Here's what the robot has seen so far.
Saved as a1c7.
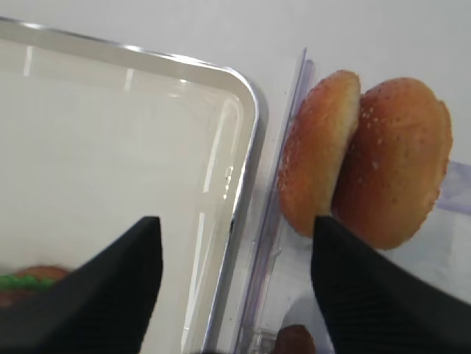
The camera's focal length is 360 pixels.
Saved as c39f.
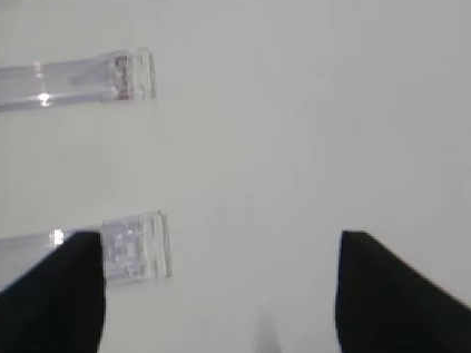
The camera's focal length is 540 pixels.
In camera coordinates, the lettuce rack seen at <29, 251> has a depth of 32 centimeters.
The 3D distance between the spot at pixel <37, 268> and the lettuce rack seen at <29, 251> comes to 24 centimeters.
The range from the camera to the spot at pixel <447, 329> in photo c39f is 8 centimeters.
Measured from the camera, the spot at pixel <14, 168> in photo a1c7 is 26 centimeters away.
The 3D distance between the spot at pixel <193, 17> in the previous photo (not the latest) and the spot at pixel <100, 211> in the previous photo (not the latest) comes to 15 centimeters.
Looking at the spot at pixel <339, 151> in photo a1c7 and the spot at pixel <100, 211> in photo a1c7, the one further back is the spot at pixel <100, 211> in photo a1c7.
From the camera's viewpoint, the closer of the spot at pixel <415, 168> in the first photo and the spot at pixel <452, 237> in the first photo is the spot at pixel <415, 168> in the first photo.
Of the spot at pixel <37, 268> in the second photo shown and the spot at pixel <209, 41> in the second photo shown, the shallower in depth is the spot at pixel <37, 268> in the second photo shown.
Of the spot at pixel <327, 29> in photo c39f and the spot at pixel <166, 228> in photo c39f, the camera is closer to the spot at pixel <166, 228> in photo c39f.
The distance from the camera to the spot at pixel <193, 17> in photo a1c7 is 26 centimeters.
